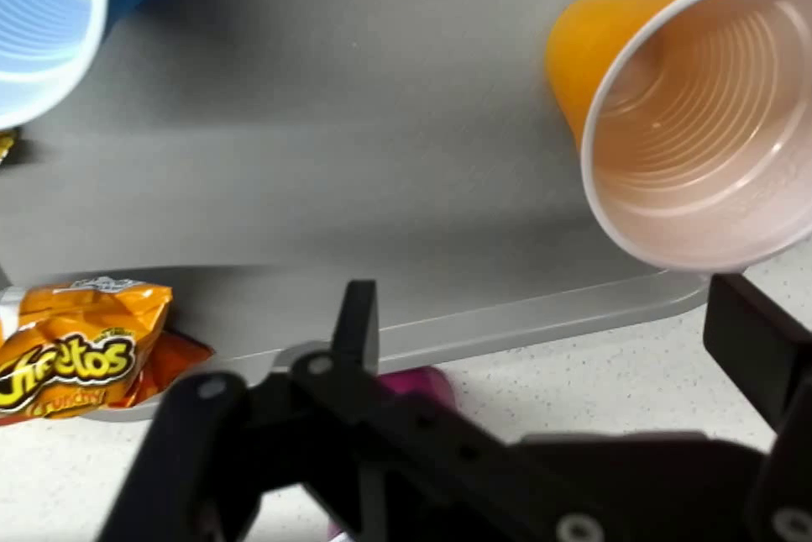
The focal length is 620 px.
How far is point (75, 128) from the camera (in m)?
0.282
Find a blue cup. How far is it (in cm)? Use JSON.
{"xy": [5, 5], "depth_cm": 20.1}
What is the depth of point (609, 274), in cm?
33.2
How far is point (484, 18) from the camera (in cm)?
26.6
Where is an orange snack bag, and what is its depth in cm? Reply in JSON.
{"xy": [39, 351], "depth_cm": 26.2}
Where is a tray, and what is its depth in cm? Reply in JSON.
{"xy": [304, 139], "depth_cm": 28.9}
